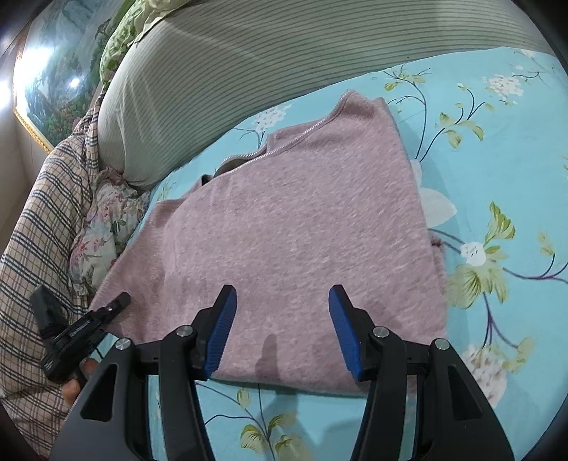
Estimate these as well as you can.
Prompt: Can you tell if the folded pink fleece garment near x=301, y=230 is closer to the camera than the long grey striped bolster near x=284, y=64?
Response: yes

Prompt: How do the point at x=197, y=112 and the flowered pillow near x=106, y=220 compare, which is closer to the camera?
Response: The point at x=197, y=112 sits closer.

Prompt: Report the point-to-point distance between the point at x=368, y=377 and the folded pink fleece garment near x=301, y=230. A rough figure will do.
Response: 0.14 meters

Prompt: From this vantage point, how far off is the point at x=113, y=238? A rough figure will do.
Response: Depth: 0.53 meters.

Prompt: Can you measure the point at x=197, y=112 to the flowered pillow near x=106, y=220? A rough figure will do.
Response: ~0.44 meters

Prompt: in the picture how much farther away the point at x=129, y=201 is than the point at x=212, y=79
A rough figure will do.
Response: I'd say 0.25 meters.

